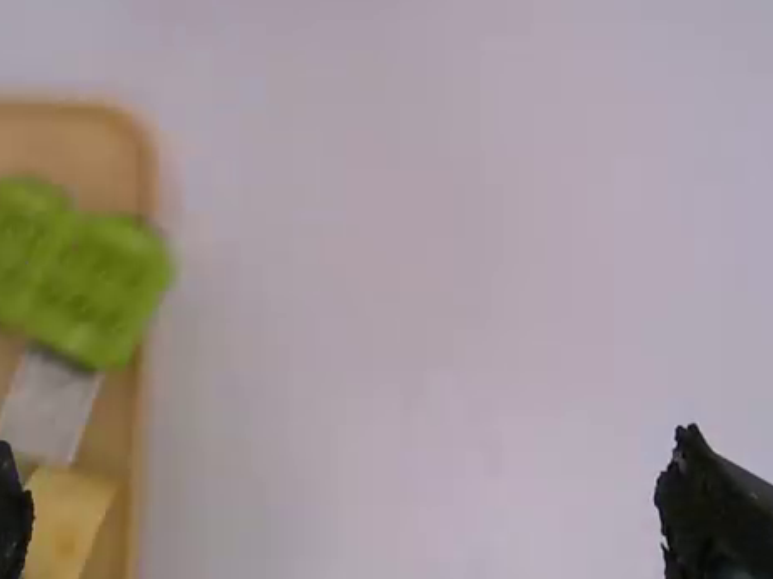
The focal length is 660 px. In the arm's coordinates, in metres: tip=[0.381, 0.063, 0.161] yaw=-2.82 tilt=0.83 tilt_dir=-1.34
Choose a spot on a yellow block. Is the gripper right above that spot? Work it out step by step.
Yellow block: at (62, 541)
Spot straight below the gripper: (289, 490)
Error right in the picture ≈ -0.084 m
Error up in the picture ≈ -0.017 m
Picture right, in the arm's axes = (cos(yaw), sin(yaw)) = (cos(-2.82), sin(-2.82)) = (-0.949, -0.316)
Picture up, in the arm's axes = (-sin(yaw), cos(yaw)) = (0.316, -0.949)
Move = error right × picture right + error up × picture up = -0.084 × (-0.949, -0.316) + (-0.017) × (0.316, -0.949) = (0.074, 0.043) m
New position = tip + move = (0.381, 0.063) + (0.074, 0.043) = (0.455, 0.106) m
Distance to move = √(0.074² + 0.043²) = 0.086 m
Lined up (within 0.02 m)? 0.086 ≥ 0.02, so no
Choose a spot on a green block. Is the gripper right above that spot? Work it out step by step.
Green block: at (52, 270)
Spot straight below the gripper: (289, 490)
Error right in the picture ≈ -0.096 m
Error up in the picture ≈ 0.081 m
Picture right, in the arm's axes = (cos(yaw), sin(yaw)) = (cos(-2.82), sin(-2.82)) = (-0.949, -0.316)
Picture up, in the arm's axes = (-sin(yaw), cos(yaw)) = (0.316, -0.949)
Move = error right × picture right + error up × picture up = -0.096 × (-0.949, -0.316) + 0.081 × (0.316, -0.949) = (0.117, -0.047) m
New position = tip + move = (0.381, 0.063) + (0.117, -0.047) = (0.498, 0.016) m
Distance to move = √(0.117² + (-0.047)²) = 0.126 m
Lined up (within 0.02 m)? 0.126 ≥ 0.02, so no
